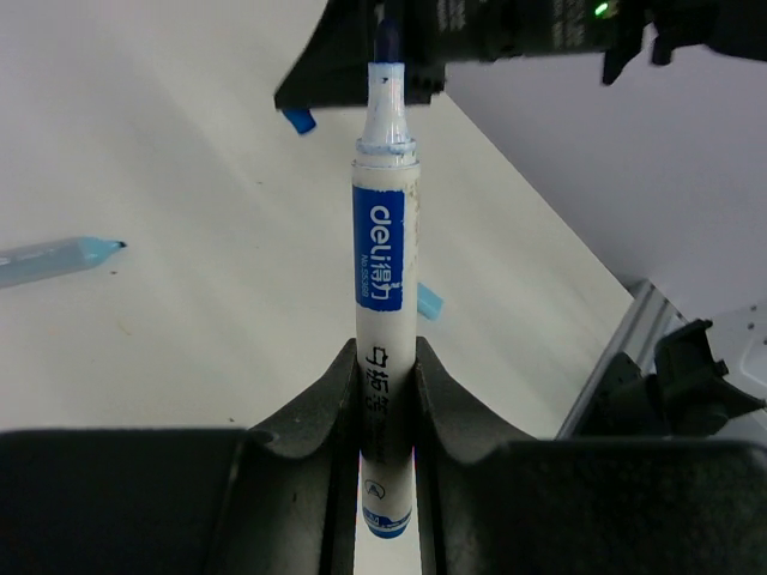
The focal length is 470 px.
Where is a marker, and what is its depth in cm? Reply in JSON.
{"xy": [385, 168], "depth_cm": 9.4}
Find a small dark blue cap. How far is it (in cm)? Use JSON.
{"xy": [302, 120], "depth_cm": 31.8}
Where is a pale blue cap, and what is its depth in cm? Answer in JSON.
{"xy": [429, 302], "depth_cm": 45.6}
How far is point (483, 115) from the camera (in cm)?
77.7
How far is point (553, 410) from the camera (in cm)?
48.5
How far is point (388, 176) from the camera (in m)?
0.095
